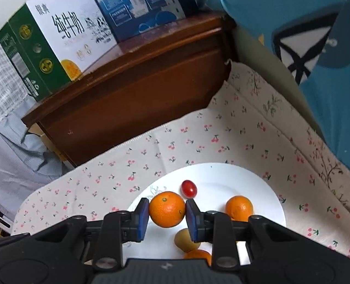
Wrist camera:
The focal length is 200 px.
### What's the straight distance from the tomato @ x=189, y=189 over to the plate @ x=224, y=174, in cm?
About 5.0 centimetres apart.

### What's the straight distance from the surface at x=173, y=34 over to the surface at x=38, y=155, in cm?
About 58.9 centimetres apart.

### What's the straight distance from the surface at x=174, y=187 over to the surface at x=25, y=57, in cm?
About 37.4 centimetres apart.

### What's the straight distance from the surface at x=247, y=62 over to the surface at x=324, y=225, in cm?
About 26.7 centimetres apart.

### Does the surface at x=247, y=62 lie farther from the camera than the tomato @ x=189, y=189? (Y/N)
Y

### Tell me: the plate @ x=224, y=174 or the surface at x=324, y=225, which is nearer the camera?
That's the surface at x=324, y=225.

